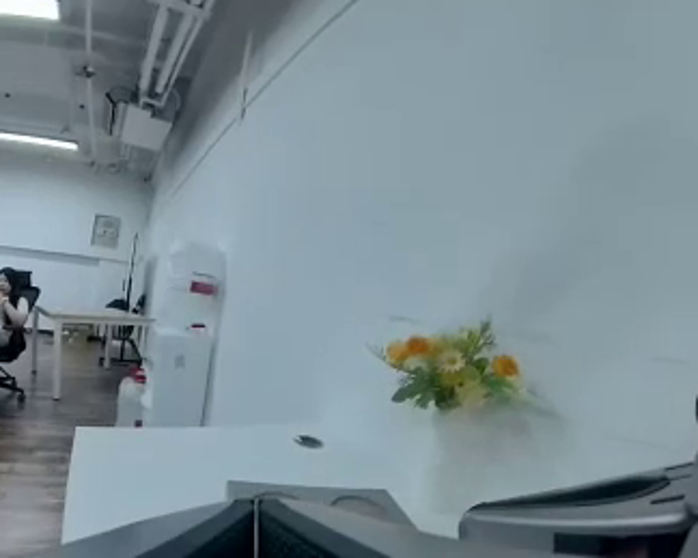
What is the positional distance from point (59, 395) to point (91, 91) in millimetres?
3011

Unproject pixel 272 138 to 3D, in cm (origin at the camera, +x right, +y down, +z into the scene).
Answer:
(-30.4, -61.5, 137.3)

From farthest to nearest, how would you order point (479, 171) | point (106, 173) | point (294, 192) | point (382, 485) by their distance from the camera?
1. point (106, 173)
2. point (294, 192)
3. point (479, 171)
4. point (382, 485)

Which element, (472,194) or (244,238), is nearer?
(472,194)

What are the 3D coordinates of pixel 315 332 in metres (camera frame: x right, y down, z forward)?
(-0.091, 0.151, 0.915)

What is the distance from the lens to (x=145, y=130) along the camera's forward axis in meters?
3.10

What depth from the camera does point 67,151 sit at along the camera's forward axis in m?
3.67

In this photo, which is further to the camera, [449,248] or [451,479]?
[449,248]

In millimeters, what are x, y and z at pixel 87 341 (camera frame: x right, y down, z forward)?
(-4035, 849, 3937)

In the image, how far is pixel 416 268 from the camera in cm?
70.0

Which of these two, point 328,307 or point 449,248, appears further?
point 328,307

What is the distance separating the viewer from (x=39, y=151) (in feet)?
11.40

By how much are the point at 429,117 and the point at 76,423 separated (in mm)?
2610

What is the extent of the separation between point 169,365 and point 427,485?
1323mm

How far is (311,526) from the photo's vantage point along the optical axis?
0.07 meters

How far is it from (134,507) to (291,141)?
125.8 cm

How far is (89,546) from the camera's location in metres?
0.04

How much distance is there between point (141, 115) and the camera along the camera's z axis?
110.98 inches

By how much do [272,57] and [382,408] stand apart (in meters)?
1.73

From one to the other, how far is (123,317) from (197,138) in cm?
173.3

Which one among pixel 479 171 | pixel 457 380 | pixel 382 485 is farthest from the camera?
pixel 479 171

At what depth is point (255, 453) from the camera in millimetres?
541

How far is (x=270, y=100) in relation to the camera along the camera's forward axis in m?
1.47
